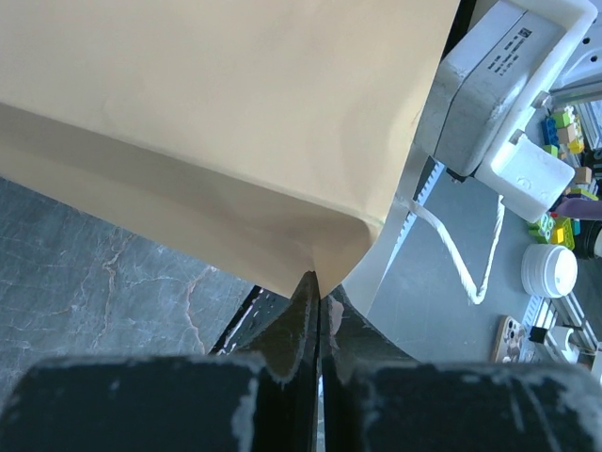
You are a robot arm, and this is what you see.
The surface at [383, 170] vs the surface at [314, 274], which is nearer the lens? the surface at [383, 170]
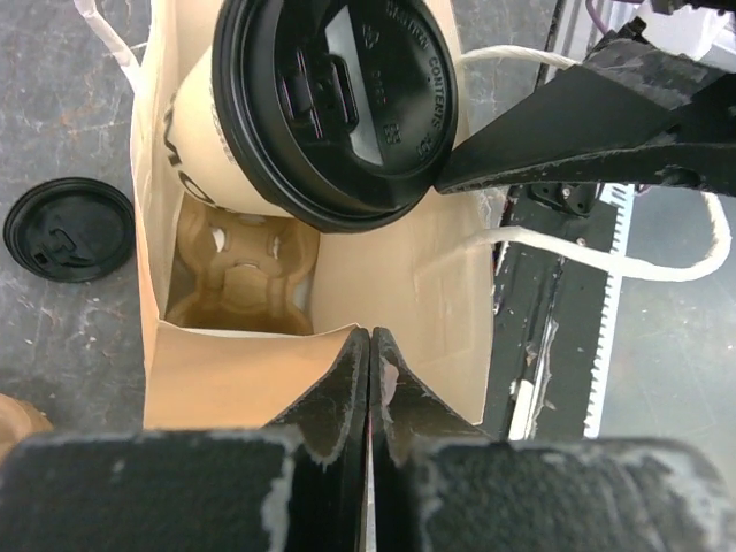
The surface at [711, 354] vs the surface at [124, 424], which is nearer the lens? the surface at [124, 424]
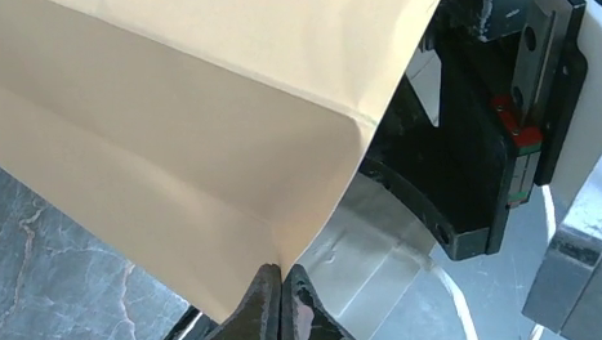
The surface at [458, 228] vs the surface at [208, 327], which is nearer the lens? the surface at [458, 228]
